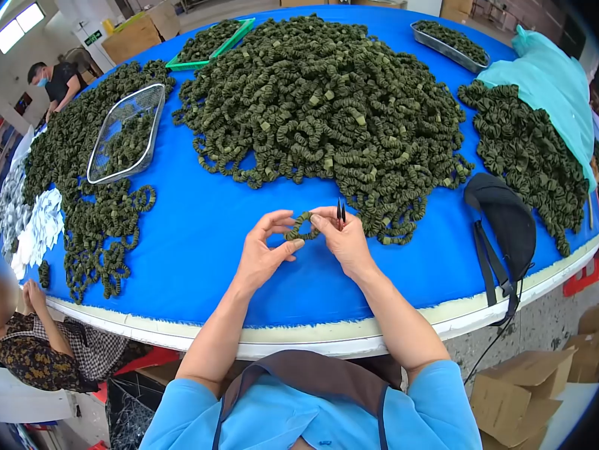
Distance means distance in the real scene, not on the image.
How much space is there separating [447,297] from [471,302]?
6.4 cm

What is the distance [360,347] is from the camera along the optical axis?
1.177 feet

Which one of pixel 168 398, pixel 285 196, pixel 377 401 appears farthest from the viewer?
pixel 285 196

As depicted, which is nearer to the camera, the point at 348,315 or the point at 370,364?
the point at 348,315

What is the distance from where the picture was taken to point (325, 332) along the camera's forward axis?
0.375 metres

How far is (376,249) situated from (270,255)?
0.208 metres

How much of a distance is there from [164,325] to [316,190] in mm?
433

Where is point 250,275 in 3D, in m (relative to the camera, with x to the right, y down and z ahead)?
(-0.071, 0.075, 0.330)

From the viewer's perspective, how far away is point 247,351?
37.0cm

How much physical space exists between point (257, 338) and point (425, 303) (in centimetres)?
31.9

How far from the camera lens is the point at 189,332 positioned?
388 millimetres

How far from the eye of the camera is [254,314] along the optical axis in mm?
393

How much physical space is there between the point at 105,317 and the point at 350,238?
620 mm

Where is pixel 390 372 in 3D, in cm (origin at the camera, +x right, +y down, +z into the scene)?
(22.3, 35.3, 44.0)

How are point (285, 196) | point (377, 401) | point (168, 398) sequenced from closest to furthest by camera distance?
point (377, 401), point (168, 398), point (285, 196)

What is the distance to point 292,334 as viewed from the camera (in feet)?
1.236

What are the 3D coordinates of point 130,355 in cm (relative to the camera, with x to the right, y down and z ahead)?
(-71.7, 57.7, 67.2)

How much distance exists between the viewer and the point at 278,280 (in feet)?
1.371

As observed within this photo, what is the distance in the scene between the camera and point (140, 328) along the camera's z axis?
392 millimetres

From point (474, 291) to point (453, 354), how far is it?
1.010 m

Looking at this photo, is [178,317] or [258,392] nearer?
[258,392]

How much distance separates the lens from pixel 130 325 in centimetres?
39.5

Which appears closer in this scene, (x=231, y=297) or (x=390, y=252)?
(x=231, y=297)
